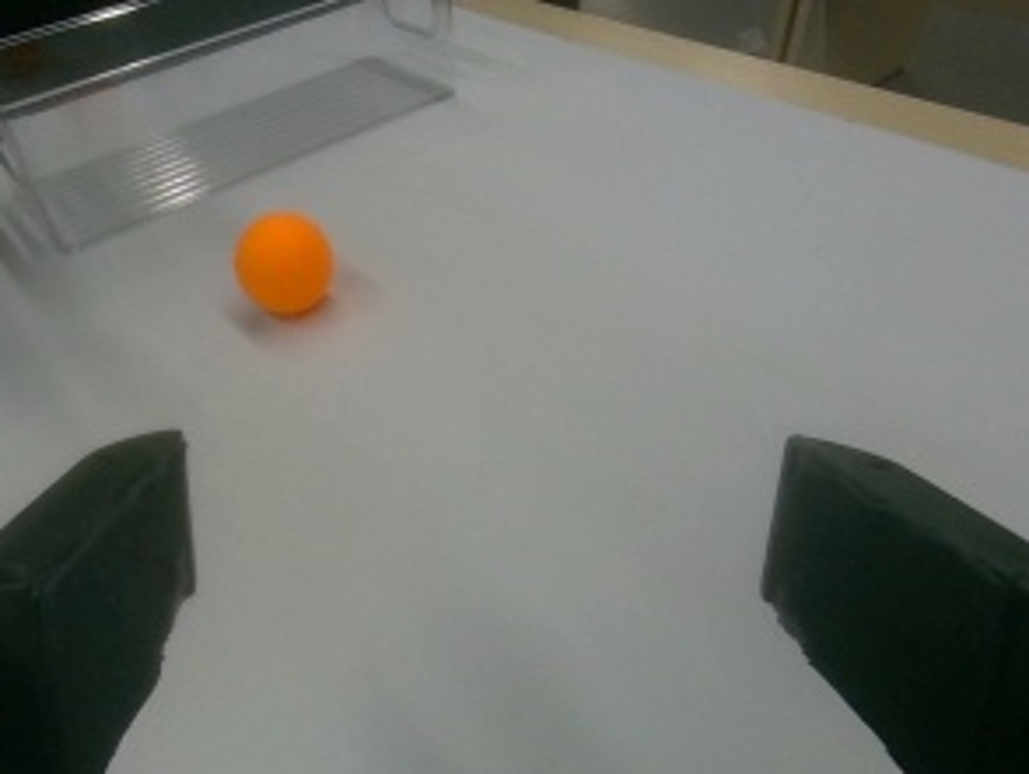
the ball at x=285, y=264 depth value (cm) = 30
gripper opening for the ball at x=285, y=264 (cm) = 4
